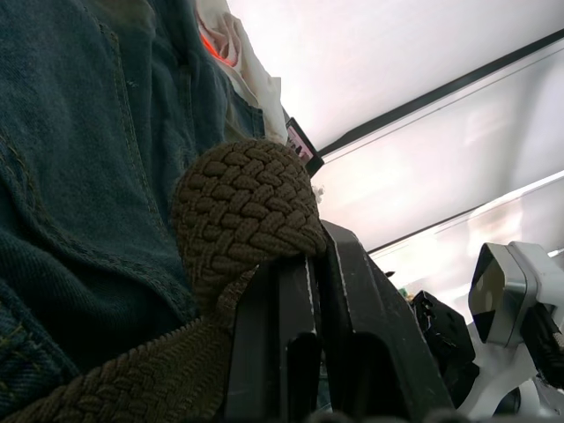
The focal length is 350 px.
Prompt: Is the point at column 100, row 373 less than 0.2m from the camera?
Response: yes

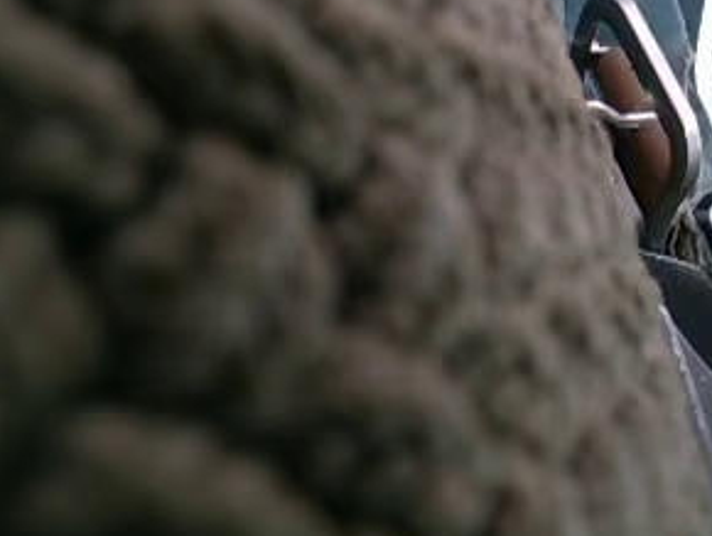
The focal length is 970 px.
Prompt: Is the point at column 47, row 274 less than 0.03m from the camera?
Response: no

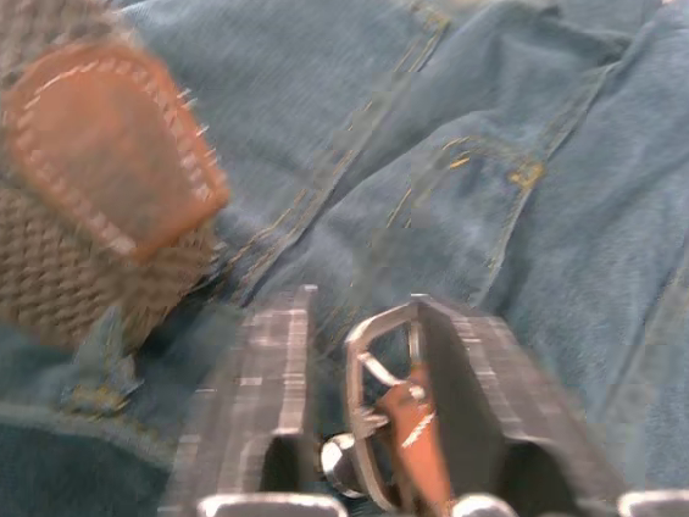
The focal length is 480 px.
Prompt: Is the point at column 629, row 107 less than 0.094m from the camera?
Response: no

